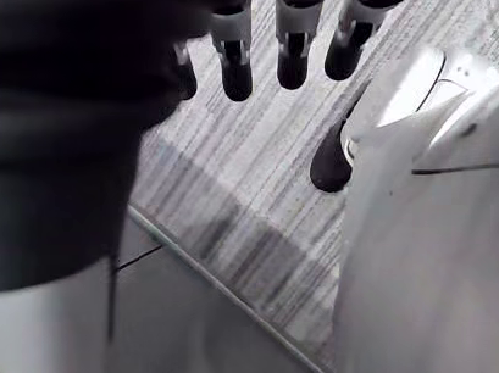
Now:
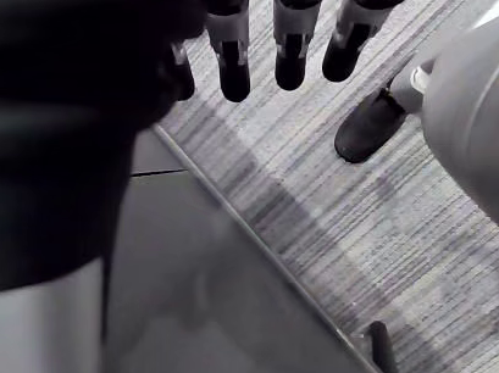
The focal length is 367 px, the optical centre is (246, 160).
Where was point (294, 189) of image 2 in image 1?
[280, 225]
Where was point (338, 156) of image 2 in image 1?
[316, 188]
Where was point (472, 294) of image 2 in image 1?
hidden
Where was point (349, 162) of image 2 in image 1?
[327, 192]
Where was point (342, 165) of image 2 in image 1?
[320, 195]
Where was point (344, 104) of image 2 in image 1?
[313, 136]
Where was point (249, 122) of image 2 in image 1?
[226, 167]
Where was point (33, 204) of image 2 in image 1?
on the gripper
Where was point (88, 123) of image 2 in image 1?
on the gripper
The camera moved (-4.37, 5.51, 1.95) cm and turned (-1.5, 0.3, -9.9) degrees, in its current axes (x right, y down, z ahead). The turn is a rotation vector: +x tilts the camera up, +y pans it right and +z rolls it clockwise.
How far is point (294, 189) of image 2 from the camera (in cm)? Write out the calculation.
In image 1: (280, 225)
Lens distortion: small
Corrected for the turn = (280, 225) rotated by (1.5, -0.3, 9.9) degrees = (267, 220)
Disparity in y = 220 - 189 = 31 px
Pixels from centre = 220 - 160 = 60 px
Depth = (focal length * move down - pixels from centre * move ahead) / disparity = (367 * 5.51 - 60 * 1.95) / 31 = (2022.17 - 117) / 31 = 1905.17 / 31 = 61.5 cm
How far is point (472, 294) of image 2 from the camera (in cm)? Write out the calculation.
In image 1: hidden, so can't triangulate
Depth: about 53.2 cm
